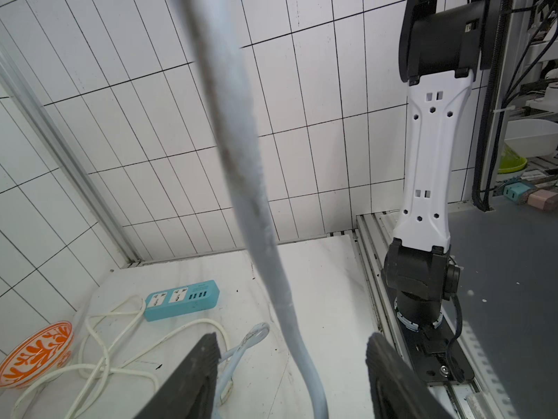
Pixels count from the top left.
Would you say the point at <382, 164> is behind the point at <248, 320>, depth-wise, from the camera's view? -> Yes
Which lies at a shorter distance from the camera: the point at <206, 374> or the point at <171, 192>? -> Going with the point at <206, 374>.
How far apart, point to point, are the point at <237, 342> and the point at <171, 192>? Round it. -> Estimated: 16 inches.
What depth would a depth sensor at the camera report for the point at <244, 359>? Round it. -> Its depth is about 15 inches.
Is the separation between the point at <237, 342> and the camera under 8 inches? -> No
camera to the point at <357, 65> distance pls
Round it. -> 18 inches, roughly.
